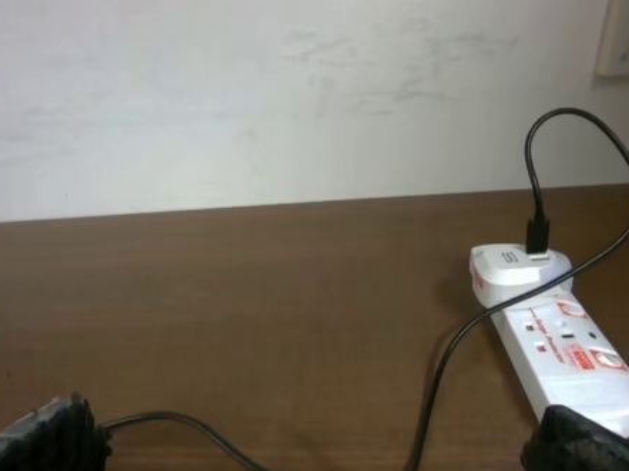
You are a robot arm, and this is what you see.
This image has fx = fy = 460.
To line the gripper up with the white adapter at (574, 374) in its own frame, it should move 6.3 inches to the right and 4.7 inches down.
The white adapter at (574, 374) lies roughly 10.1 inches from the fingertips.
